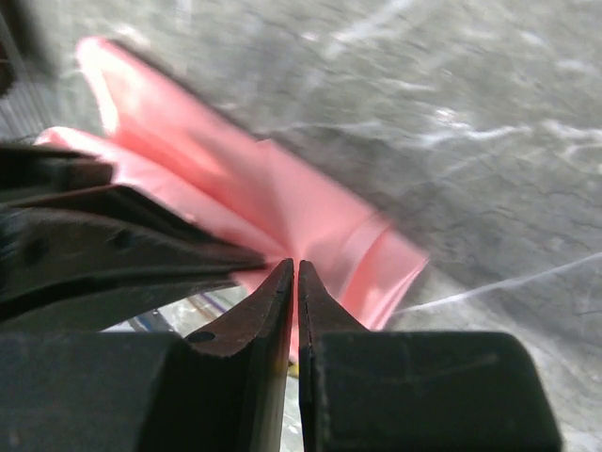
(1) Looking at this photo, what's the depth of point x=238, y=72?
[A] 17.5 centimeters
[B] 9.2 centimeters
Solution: [A] 17.5 centimeters
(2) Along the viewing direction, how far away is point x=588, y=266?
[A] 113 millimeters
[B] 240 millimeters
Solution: [A] 113 millimeters
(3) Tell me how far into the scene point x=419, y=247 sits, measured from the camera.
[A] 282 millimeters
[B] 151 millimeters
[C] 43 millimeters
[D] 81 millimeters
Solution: [B] 151 millimeters
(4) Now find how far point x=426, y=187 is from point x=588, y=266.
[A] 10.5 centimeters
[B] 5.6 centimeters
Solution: [B] 5.6 centimeters
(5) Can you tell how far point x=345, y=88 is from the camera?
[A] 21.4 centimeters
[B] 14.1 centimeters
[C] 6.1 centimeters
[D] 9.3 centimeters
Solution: [B] 14.1 centimeters
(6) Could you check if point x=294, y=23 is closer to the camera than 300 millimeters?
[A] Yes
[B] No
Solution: [A] Yes
